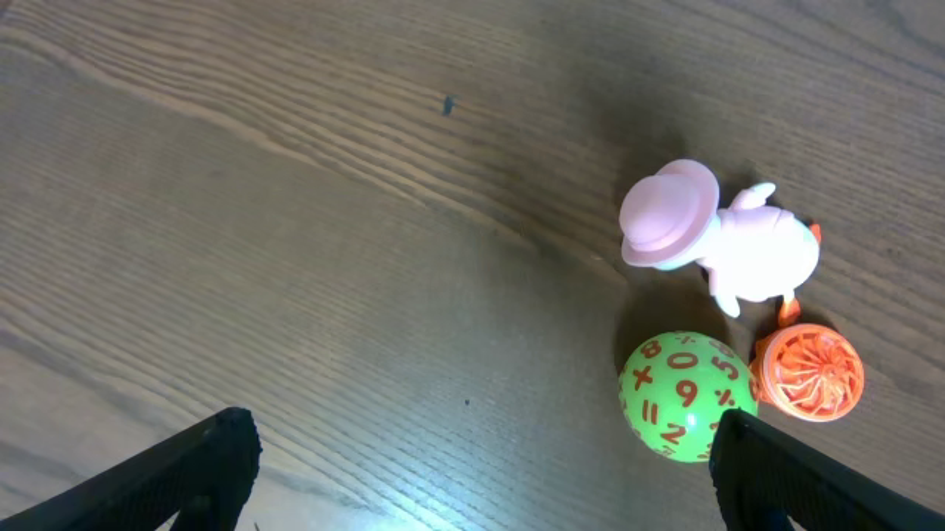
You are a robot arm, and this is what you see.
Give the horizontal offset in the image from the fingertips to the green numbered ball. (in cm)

Right 10.0 cm

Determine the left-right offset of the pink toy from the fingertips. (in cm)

Right 15.1 cm

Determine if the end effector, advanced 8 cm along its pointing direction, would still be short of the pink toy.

Yes

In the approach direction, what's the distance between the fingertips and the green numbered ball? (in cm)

10.9 cm

